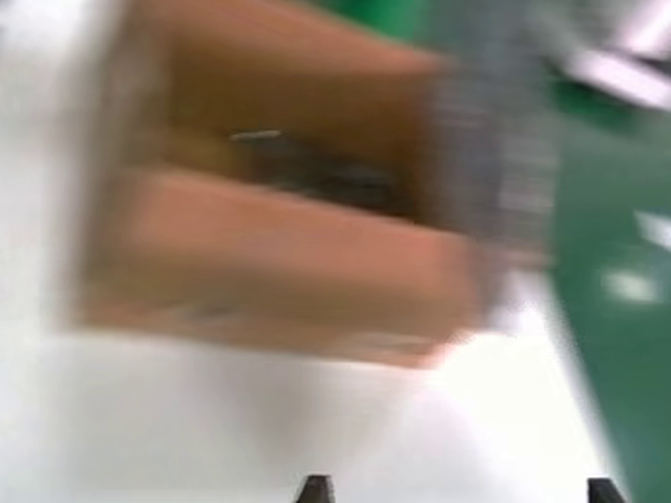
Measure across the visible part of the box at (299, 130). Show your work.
Real span ≈ 29.0 cm
Edge pixels: (270, 347), (316, 11)
Span in the image = √((316 - 270)² + (347 - 11)²) = 339 px
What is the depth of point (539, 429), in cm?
71.5
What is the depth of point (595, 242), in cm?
259.5
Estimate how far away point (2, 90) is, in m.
0.639
